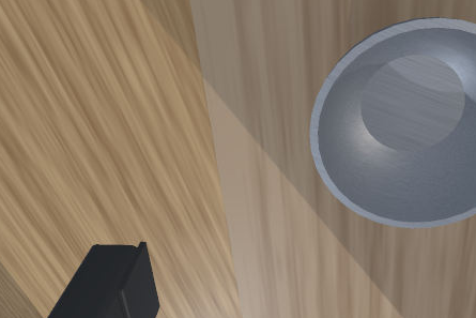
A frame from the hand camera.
- sideways and vertical correction to aim the gripper at the bowl at 427,122 in centimeters? Just the number. Count right and up as positive.
= [+3.9, +0.3]
- sideways and vertical correction to aim the gripper at the spot at pixel 448,282 in centimeters? Just the number. Positive means right and up.
= [+6.3, -9.0]
- sideways and vertical correction to aim the gripper at the spot at pixel 264,294 in centimeters? Just the number. Count right and up as positive.
= [-3.5, -10.5]
- Figure out the distance from the fingertips to the spot at pixel 292,152. Give it in centimeters. Just the number.
= 9.9
- would 20 centimeters of forward travel leave the gripper short of the spot at pixel 264,294
= no
